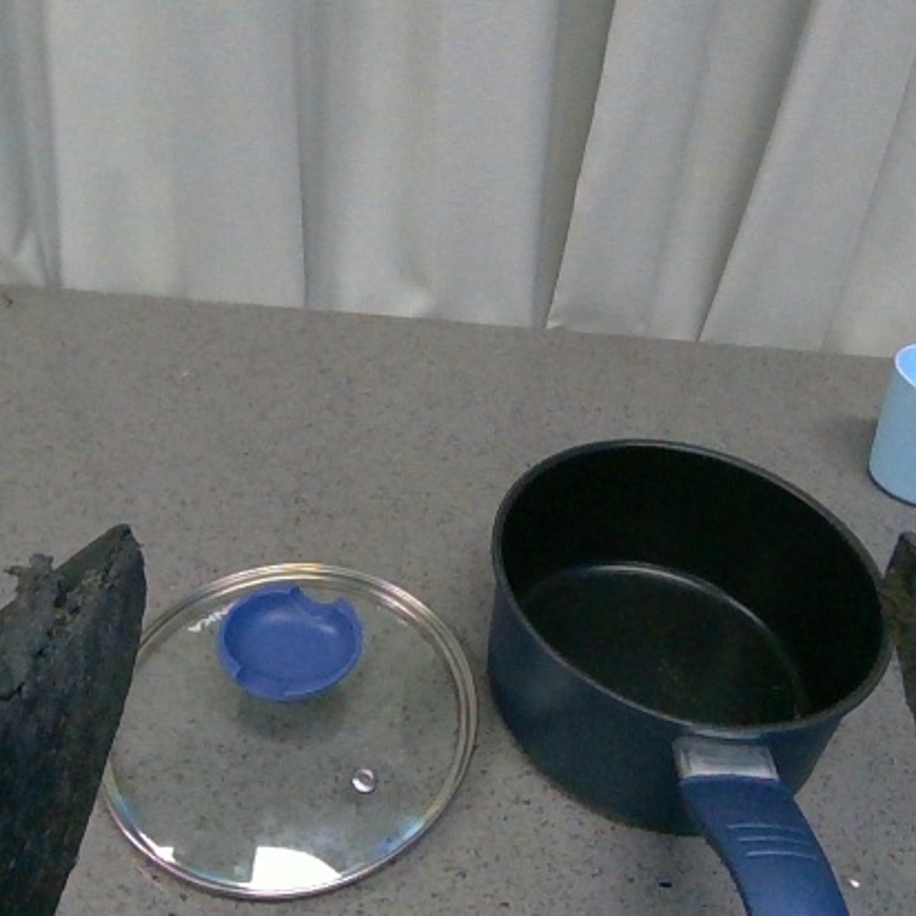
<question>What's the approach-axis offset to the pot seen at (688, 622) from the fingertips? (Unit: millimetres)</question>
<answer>The along-axis distance from the fingertips to the pot seen at (688, 622) works out to 256 millimetres.</answer>
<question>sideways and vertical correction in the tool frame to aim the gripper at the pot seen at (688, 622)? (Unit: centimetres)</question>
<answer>Aligning the claw with the pot seen at (688, 622) in the tool frame takes 12.5 centimetres to the right and 25.8 centimetres down.</answer>
